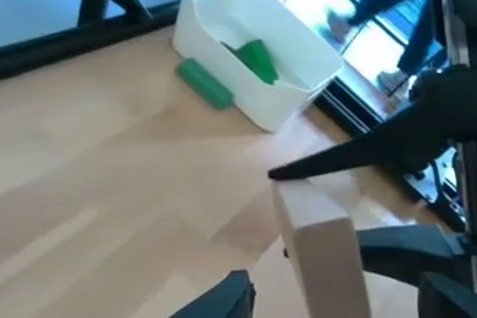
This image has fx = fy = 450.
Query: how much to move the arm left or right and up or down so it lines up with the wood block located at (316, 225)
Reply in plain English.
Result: In the wrist camera view, aligning the jaws with the wood block located at (316, 225) takes a move of 0.1 in to the left and 0.5 in up.
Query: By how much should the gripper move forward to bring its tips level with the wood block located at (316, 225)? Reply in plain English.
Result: Projected onto the approach axis, the distance from the fingertips to the wood block located at (316, 225) comes to 0.6 in.
